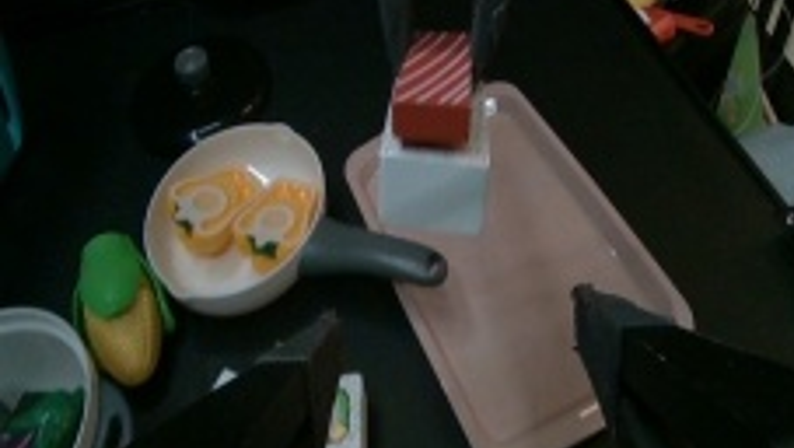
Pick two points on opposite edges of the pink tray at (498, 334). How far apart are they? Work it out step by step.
Physical size ≈ 15.4 cm
Opposite edges: (426, 348), (612, 206)
Apparent size = √((612 - 426)² + (348 - 206)²) = 234 px
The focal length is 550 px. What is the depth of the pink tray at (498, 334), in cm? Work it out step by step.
Distance from the camera = focal length × physical size / apparent size = 550 × 15.4 / 234 = 36.2 cm
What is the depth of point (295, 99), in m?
0.473
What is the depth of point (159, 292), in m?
0.341
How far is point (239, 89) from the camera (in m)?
0.464
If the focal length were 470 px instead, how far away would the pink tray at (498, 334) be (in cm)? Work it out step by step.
Distance from the camera = focal length × physical size / apparent size = 470 × 15.4 / 234 = 30.9 cm
